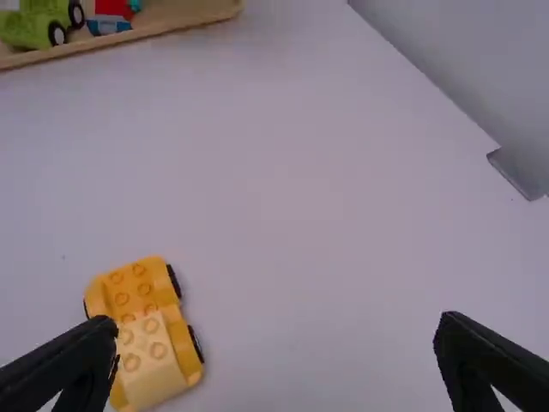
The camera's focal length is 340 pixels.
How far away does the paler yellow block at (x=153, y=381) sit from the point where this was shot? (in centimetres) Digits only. 19.6
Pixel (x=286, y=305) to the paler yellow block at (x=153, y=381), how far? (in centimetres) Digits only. 10.6
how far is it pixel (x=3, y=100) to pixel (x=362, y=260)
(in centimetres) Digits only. 38.8
